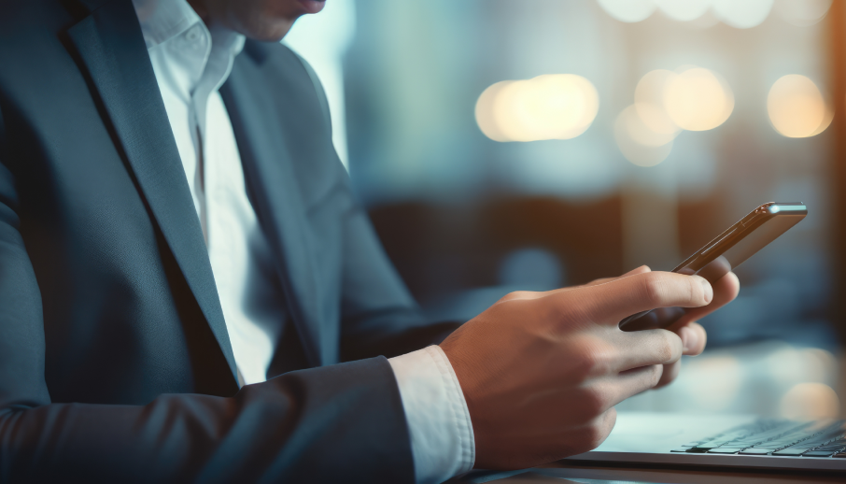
- Work out how far the spot at pixel (22, 364) is from the camera's viewpoint. (Unit: centimeters) Leave out the unit.
= 33.4
- which is nearer, the spot at pixel (104, 106) or the smartphone at (725, 254)
= smartphone at (725, 254)
- What's the z-distance of the spot at pixel (330, 393) from the camera? (Unit: centimeters) Leave out the unit.
= 30.8
- I want to know how far the spot at pixel (139, 415) is from the camera. (Unit: centimeters) Leave out the unit.
= 30.5
- Roughly how far is the spot at pixel (104, 106) from the smartphone at (725, 254) in the actual scene? (Unit: centimeters) Leave out the unit.
= 44.3
